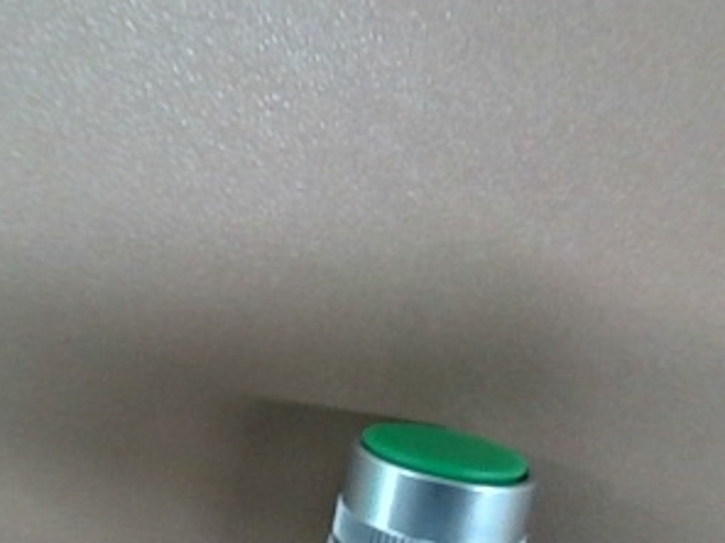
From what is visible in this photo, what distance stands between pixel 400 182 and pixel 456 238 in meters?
0.012

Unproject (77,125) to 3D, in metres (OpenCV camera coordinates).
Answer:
(-0.041, -0.021, 0.142)

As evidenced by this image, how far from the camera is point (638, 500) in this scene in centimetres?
15.2

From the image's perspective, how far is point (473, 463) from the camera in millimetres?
132

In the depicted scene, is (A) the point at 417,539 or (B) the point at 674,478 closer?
(A) the point at 417,539

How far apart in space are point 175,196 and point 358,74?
0.108 ft

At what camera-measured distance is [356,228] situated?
0.146 metres

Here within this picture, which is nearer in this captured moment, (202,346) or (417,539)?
(417,539)

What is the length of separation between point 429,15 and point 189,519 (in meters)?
0.085

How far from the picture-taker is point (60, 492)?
14.5cm

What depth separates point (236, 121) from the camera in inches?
5.64

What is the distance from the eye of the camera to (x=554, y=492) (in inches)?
5.93

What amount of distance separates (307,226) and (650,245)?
0.054 meters

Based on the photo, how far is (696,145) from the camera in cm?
14.8

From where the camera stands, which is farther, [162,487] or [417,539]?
[162,487]

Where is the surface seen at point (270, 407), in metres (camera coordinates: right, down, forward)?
(-0.014, 0.021, 0.147)

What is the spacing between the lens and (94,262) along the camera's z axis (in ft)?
0.470

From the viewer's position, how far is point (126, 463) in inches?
5.73

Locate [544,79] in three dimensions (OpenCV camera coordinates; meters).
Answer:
(0.028, -0.029, 0.146)
